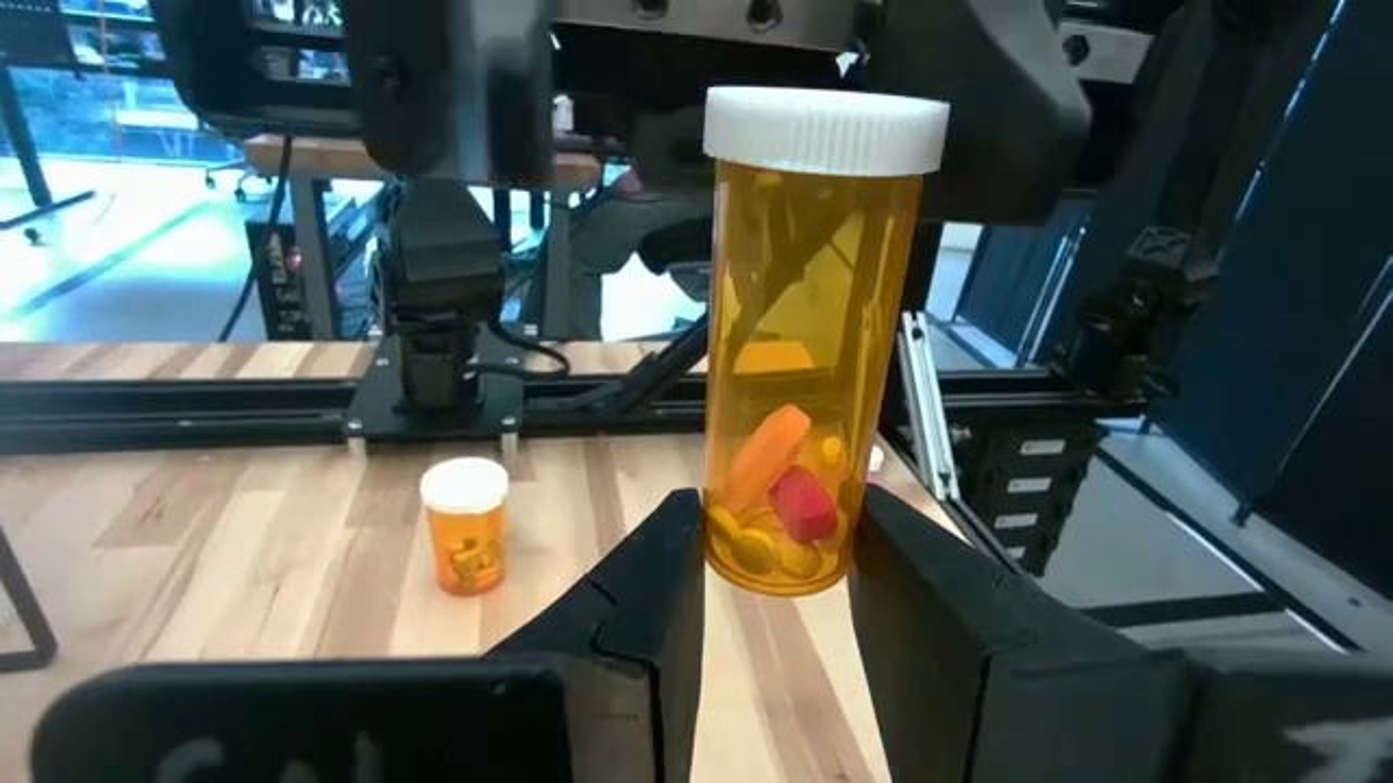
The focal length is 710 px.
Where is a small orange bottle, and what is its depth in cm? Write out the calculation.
Location: (464, 523)
Edges: (464, 457), (464, 594)
Size in pixels = 594 - 457 = 137 px
Physical size ≈ 7.7 cm
Depth = focal length × physical size / size in pixels = 710 × 7.7 / 137 = 39.9 cm
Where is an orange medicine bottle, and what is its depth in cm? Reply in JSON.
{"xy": [804, 327], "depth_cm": 8.2}
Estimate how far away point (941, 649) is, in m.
0.068
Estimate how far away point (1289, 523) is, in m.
2.028
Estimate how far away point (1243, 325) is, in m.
2.191
